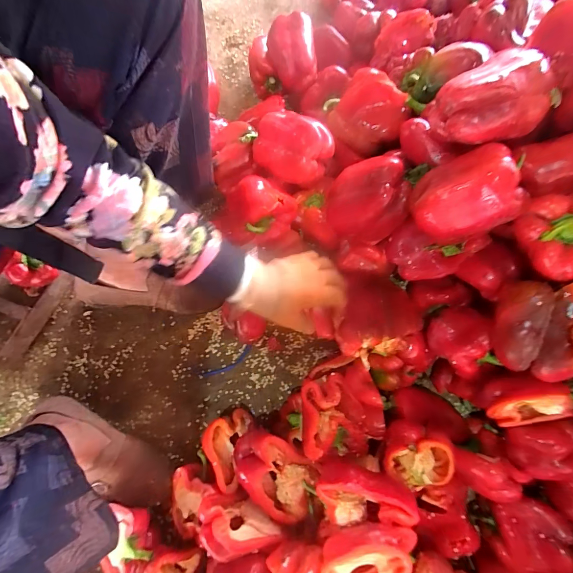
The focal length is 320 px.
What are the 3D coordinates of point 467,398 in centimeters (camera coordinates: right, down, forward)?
(27.9, 17.3, 48.7)

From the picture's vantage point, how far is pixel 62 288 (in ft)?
1.81

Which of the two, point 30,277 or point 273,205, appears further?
point 30,277

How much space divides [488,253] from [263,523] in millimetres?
464

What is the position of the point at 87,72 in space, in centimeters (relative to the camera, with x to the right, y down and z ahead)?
(-15.7, -16.9, 25.0)

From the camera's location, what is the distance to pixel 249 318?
1.715ft

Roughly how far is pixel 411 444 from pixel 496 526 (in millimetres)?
190

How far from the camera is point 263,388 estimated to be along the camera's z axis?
21.28 inches

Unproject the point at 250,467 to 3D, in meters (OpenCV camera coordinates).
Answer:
(-0.049, 0.246, 0.428)

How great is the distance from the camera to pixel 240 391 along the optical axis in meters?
0.54

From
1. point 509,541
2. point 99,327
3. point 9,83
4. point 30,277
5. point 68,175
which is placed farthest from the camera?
point 99,327

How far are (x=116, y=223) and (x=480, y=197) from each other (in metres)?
0.37

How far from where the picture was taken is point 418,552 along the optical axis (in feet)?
1.45

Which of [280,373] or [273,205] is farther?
[280,373]

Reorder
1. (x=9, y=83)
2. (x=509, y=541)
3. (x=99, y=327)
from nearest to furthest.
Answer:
(x=9, y=83) < (x=509, y=541) < (x=99, y=327)

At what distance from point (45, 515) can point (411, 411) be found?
0.46 meters

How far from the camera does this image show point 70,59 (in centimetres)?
24.3

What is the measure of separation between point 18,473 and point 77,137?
1.049 feet

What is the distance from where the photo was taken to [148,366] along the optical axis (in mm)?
546

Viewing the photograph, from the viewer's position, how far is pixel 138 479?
1.572ft

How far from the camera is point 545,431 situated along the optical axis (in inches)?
16.62

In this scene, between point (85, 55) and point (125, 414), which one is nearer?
point (85, 55)

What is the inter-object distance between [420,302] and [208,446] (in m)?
0.39
